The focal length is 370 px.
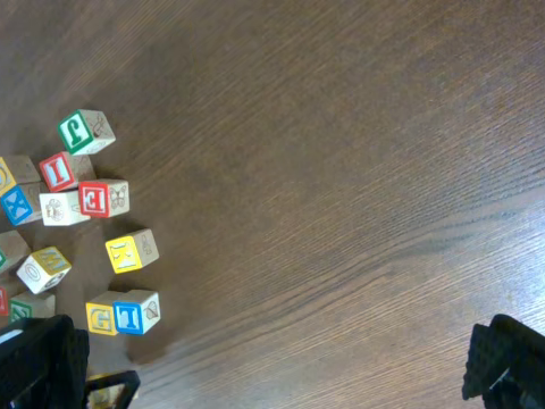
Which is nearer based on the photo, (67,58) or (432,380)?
(432,380)

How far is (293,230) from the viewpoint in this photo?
1.030 ft

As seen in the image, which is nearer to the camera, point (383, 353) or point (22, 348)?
point (22, 348)

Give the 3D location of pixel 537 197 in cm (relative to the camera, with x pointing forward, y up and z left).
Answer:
(26.8, 0.5, -19.0)

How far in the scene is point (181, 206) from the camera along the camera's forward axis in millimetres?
335

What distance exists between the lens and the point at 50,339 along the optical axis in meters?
0.075

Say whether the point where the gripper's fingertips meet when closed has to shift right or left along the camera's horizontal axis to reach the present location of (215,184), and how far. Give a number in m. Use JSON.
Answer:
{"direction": "left", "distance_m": 0.047}

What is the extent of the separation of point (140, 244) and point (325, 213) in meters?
0.164

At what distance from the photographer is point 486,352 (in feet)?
0.272

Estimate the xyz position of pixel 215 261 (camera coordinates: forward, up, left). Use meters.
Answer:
(0.336, -0.052, 0.053)

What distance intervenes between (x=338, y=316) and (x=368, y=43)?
0.723 ft

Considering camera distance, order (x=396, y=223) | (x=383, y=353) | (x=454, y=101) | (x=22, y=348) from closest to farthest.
(x=22, y=348) → (x=454, y=101) → (x=396, y=223) → (x=383, y=353)

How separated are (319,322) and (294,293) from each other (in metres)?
0.033

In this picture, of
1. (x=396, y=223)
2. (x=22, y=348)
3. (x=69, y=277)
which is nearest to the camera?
(x=22, y=348)

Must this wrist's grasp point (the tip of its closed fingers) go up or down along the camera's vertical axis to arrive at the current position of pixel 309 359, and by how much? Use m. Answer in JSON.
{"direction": "down", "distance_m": 0.104}

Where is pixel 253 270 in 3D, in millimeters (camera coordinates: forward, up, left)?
(329, -59, 17)

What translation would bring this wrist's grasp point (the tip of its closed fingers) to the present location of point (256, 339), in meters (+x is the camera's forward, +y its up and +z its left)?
(0.246, -0.090, 0.012)

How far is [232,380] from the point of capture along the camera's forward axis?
13.96 inches

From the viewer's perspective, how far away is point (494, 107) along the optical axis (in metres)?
0.265

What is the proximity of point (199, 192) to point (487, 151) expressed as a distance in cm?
23.0

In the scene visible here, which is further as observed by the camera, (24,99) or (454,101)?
(24,99)

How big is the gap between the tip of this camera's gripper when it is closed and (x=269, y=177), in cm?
22.4

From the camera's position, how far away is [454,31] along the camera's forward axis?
0.263m

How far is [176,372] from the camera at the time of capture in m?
0.368

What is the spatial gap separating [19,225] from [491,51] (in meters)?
0.458

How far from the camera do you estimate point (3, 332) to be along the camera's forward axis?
0.897 feet

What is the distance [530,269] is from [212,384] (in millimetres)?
294
